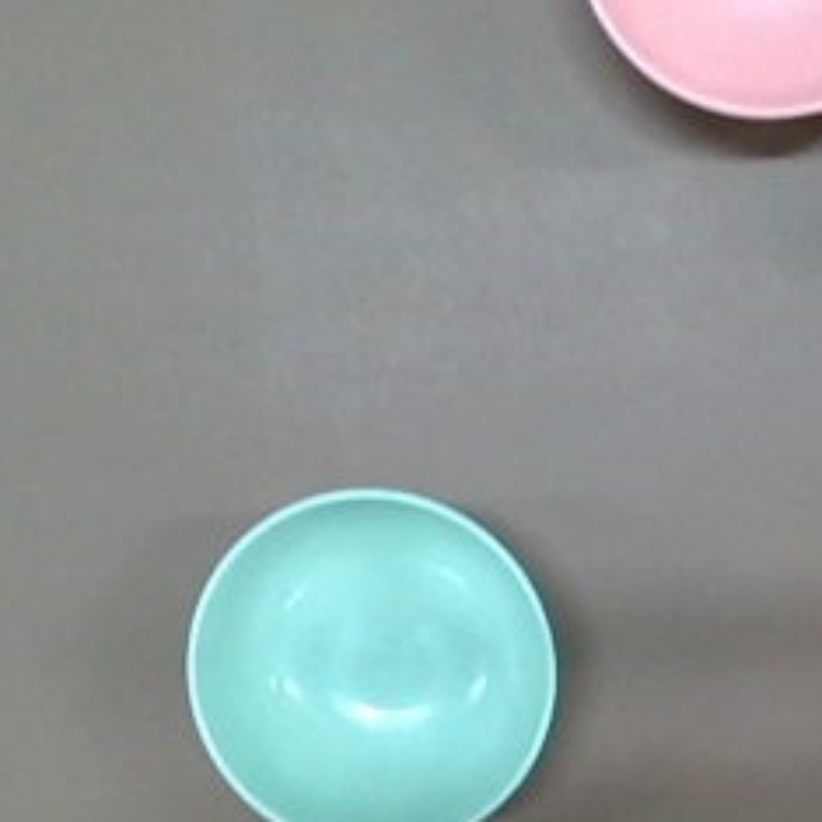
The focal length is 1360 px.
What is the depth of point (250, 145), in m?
0.522
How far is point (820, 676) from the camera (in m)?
0.544
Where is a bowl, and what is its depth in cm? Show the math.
Pixel: (369, 655)
Edge pixels: (187, 671), (554, 671)
Size in pixels = 554 − 187 = 367 px
True size ≈ 13.7 cm
Distance from the camera = focal length × true size / size in pixels = 1360 × 13.7 / 367 = 50.8 cm
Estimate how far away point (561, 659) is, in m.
0.548
